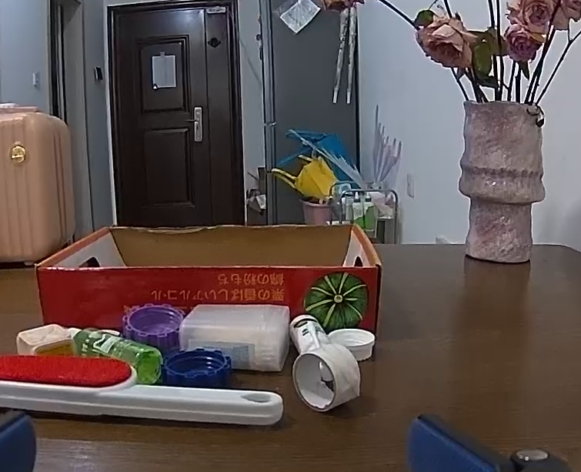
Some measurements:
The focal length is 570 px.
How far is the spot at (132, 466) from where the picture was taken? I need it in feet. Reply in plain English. That's 1.0 feet.
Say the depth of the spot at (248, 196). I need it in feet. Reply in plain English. Around 16.6 feet.
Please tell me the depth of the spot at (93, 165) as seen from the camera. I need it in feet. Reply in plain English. Around 14.9 feet.
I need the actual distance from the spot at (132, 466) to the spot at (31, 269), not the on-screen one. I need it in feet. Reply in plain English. Best guess: 1.9 feet.
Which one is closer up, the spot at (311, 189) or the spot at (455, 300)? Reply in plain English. The spot at (455, 300) is nearer.
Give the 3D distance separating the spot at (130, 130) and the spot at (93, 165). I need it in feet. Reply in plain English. 2.0 feet or so.
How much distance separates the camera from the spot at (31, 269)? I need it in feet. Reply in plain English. Roughly 2.6 feet.
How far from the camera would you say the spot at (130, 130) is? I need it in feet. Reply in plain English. Around 16.3 feet.
